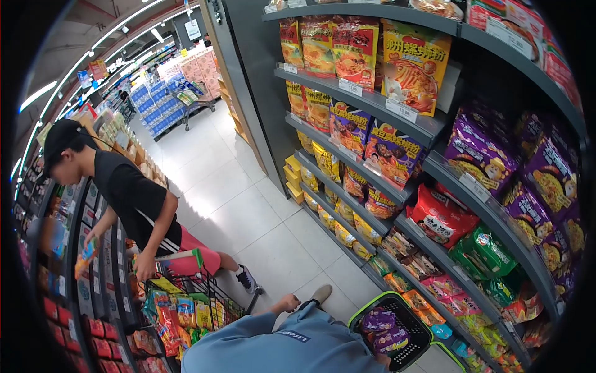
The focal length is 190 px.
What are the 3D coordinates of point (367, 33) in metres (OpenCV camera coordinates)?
(0.185, -0.431, 0.395)

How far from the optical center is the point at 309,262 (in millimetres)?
1549

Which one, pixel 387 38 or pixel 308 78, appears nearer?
pixel 387 38

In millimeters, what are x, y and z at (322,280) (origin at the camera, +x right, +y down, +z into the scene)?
(159, 807, 1425)

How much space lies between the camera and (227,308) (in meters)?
0.785

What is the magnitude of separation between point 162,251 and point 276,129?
41.90 inches

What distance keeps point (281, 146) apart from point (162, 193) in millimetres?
998

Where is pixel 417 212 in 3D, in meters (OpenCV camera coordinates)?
(0.437, 0.110, 0.622)

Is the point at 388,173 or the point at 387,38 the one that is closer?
the point at 387,38

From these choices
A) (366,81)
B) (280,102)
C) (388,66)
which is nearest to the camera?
(388,66)

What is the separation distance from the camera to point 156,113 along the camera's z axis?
125.51 inches

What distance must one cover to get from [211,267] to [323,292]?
0.870m

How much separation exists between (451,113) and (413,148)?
0.201 metres

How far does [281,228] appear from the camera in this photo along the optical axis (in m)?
1.765

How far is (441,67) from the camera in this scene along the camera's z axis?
324 mm

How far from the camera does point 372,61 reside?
18.14 inches

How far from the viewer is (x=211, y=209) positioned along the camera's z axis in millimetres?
2048

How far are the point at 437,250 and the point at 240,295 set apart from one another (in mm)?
1551

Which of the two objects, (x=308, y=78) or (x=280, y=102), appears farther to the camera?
(x=280, y=102)

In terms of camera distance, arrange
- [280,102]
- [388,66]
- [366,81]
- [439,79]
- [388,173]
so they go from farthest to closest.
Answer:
1. [280,102]
2. [388,173]
3. [366,81]
4. [388,66]
5. [439,79]

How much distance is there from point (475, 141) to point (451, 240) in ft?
1.472

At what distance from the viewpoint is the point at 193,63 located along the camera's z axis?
3098 millimetres

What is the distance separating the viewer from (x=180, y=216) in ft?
6.574
